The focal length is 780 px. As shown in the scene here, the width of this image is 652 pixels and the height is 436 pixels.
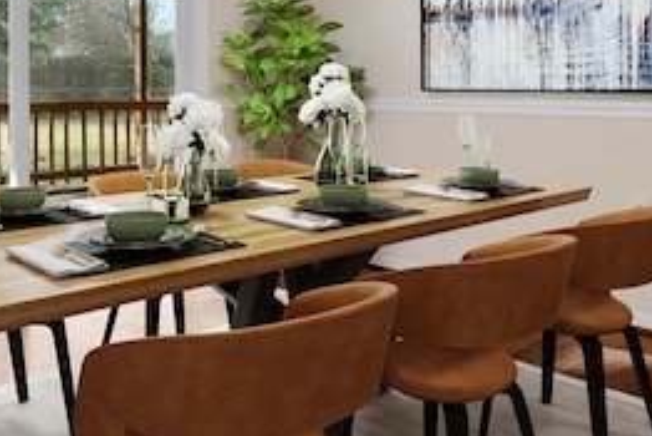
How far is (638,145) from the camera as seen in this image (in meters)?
3.53

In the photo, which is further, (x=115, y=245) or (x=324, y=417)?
(x=115, y=245)

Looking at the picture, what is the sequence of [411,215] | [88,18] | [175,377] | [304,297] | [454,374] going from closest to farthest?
[175,377]
[304,297]
[454,374]
[411,215]
[88,18]

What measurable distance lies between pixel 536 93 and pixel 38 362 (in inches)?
102

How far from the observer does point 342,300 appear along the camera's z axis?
152 centimetres

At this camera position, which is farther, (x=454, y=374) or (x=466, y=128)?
(x=466, y=128)

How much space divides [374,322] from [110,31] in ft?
10.8

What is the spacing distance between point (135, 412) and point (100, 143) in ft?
10.3

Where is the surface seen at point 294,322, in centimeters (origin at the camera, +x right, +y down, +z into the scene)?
(-5, 16, 127)

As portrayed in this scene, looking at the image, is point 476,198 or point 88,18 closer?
point 476,198

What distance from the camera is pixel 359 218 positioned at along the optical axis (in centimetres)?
214

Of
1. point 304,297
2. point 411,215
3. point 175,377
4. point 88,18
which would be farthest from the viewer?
point 88,18

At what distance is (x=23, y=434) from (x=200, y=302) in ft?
4.99

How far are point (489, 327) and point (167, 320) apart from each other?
2257 millimetres

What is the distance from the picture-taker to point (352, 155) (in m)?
2.65

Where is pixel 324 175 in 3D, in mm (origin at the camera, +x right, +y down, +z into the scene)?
(-7, -159, 2756)

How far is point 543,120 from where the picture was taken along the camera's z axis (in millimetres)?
3851

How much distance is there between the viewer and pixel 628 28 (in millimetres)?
3457

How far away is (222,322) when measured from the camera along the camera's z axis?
365 cm

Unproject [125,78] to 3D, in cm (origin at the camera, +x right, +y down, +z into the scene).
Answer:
(-113, -79, 426)

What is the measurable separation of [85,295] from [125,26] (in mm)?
3121

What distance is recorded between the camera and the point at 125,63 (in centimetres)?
426

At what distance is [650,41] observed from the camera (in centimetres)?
339
